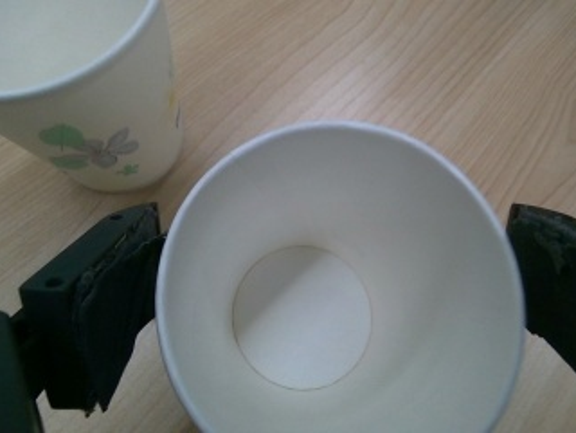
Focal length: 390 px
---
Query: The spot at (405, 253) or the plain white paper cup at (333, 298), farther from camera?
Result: The plain white paper cup at (333, 298).
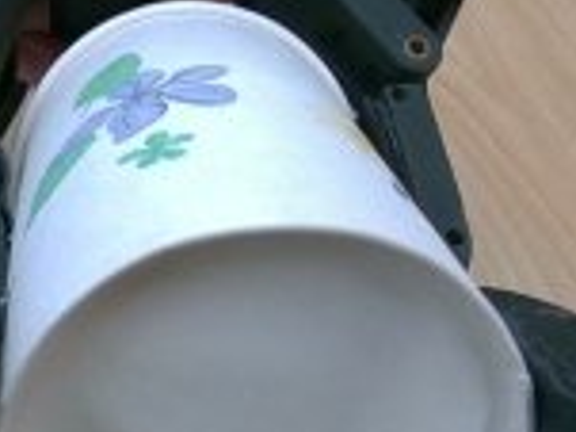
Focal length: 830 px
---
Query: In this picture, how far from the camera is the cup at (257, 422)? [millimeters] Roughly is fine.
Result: 77 millimetres.
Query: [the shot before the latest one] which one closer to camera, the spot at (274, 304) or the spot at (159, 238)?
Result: The spot at (159, 238).
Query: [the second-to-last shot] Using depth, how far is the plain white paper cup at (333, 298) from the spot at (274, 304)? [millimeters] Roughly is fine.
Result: 22 millimetres.
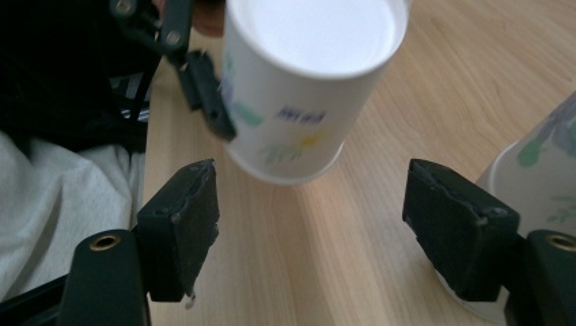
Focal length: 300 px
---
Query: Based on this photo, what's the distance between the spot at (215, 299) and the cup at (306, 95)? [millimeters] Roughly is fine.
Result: 173 millimetres.
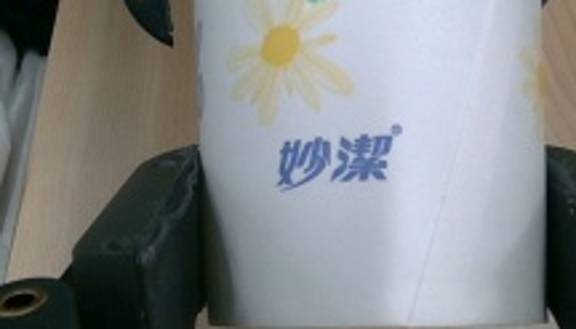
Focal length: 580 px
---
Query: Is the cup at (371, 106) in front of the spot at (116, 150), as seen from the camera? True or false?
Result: True.
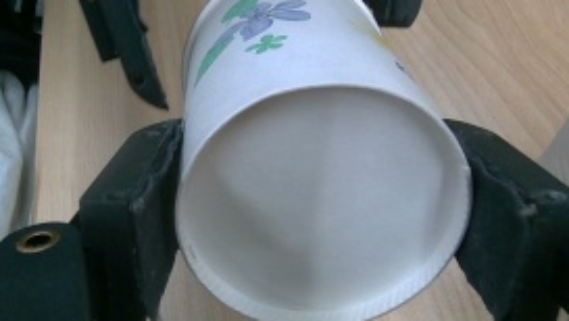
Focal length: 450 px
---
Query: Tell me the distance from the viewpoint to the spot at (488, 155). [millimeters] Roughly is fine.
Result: 84 millimetres.
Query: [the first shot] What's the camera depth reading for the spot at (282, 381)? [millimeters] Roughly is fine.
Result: 134 millimetres.
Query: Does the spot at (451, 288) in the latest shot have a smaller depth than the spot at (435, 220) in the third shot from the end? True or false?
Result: False.
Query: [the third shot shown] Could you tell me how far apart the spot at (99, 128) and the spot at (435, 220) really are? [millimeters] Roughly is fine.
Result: 331 millimetres.
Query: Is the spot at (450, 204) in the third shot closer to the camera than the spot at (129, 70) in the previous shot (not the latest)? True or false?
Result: True.
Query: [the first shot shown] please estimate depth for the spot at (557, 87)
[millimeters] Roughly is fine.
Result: 194 millimetres.
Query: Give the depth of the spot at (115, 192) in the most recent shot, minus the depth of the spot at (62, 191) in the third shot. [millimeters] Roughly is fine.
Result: -176 millimetres.
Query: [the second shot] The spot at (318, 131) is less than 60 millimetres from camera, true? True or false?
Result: False.
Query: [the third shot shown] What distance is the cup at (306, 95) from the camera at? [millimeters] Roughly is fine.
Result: 98 millimetres.
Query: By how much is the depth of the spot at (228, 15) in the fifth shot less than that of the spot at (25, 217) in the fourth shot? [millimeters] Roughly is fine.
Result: 139 millimetres.
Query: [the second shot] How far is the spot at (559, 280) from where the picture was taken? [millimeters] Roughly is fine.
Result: 311 millimetres.
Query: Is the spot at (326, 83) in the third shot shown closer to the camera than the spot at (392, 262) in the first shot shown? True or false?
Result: True.
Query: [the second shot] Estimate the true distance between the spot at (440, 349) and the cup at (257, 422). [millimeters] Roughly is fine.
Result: 18 millimetres.
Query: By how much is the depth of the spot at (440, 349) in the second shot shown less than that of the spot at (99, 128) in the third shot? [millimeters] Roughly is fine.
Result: 228 millimetres.
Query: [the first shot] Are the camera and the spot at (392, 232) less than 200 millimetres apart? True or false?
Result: True.
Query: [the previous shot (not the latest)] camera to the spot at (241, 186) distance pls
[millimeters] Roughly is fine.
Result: 84 millimetres.
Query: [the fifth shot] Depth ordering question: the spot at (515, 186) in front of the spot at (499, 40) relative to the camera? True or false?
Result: True.
